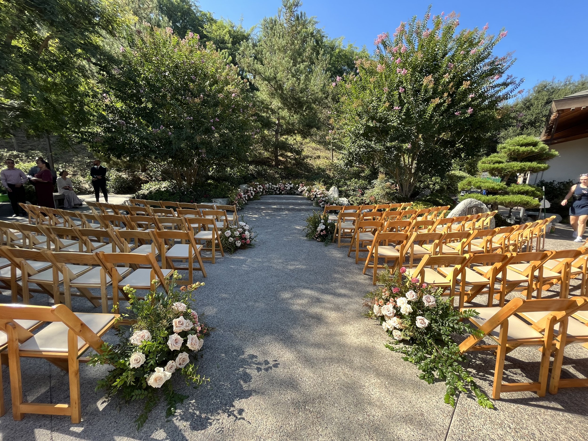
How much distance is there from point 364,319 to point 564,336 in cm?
171

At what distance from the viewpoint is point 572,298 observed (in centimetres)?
192

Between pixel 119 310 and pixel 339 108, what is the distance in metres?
11.1

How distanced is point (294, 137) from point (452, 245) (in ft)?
52.6

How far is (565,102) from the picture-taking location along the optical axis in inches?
303

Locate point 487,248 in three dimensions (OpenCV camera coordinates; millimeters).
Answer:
(3144, 451, 4527)

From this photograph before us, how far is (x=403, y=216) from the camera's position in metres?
5.90

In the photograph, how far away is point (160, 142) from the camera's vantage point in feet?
31.2

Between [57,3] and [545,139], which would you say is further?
[545,139]

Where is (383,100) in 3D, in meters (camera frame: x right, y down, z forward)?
(2.93, -3.94, 9.16)

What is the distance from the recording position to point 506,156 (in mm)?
9016

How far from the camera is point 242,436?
1.83 m

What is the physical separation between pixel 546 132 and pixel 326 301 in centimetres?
1250

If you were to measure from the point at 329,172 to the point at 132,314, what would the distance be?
1520 centimetres

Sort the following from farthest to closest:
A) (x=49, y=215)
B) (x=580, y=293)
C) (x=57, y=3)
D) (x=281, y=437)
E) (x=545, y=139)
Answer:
(x=545, y=139), (x=57, y=3), (x=49, y=215), (x=580, y=293), (x=281, y=437)

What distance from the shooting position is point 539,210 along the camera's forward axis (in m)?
10.7

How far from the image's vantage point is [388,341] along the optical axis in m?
2.84

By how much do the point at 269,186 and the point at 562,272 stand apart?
12.0m

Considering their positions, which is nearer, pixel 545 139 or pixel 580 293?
pixel 580 293

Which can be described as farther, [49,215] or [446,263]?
[49,215]

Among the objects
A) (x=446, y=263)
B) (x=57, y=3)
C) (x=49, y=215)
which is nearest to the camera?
(x=446, y=263)

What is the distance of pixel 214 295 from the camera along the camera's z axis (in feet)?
12.2

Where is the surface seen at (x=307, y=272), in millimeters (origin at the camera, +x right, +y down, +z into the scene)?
(224, 867, 4691)
